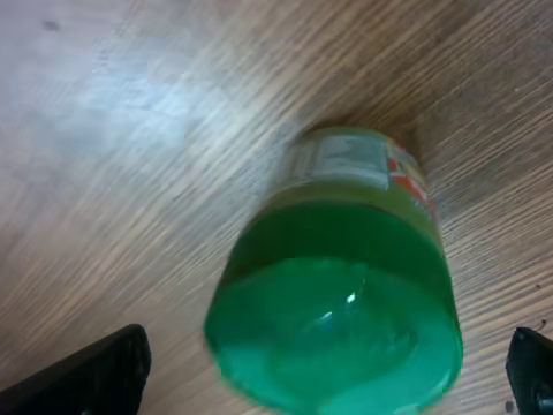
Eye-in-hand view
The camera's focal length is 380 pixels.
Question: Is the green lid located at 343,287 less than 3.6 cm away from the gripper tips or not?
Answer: Yes.

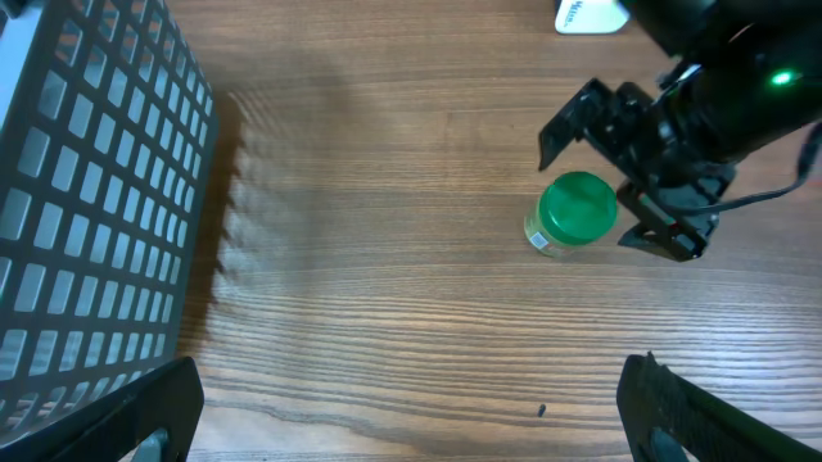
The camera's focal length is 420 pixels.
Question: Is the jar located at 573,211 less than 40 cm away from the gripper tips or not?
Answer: Yes.

